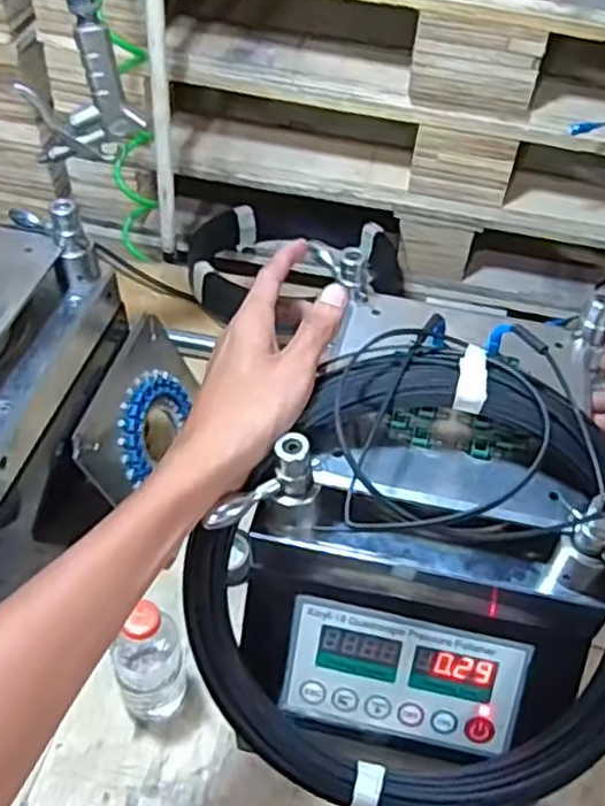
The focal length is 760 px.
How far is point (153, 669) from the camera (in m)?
0.553
